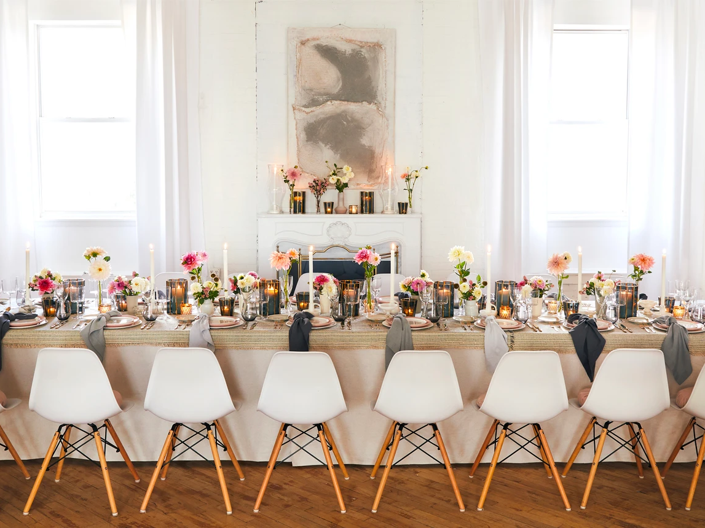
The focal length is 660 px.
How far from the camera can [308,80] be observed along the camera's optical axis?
20.8 feet

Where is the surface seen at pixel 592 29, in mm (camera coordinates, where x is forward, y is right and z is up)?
(6473, 2339, 2295)

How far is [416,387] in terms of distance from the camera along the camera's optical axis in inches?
119

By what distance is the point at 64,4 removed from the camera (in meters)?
6.23

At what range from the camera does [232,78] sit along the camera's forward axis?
6.29 m

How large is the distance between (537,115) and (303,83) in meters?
2.24

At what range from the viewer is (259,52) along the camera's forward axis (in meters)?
6.28

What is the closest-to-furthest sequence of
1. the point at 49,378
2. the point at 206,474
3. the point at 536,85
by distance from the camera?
the point at 49,378 < the point at 206,474 < the point at 536,85

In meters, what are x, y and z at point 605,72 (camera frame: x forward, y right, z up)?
(6.60, 2.52, 1.91)

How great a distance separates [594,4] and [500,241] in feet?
8.06

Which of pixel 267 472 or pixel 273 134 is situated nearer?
pixel 267 472

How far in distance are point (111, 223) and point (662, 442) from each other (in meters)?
5.14

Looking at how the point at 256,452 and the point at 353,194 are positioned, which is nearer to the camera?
the point at 256,452

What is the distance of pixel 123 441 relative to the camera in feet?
11.9

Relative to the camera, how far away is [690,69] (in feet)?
20.2

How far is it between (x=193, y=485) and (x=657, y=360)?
7.79ft

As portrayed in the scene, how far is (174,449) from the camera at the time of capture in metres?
3.66

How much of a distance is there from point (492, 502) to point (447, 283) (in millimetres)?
1189

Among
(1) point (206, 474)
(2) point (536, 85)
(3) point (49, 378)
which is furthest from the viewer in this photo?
(2) point (536, 85)

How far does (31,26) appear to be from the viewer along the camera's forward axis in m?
6.28

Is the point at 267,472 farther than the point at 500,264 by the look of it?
No

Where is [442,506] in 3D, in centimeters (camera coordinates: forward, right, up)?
(323, 44, -119)

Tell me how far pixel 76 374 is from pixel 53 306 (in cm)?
96
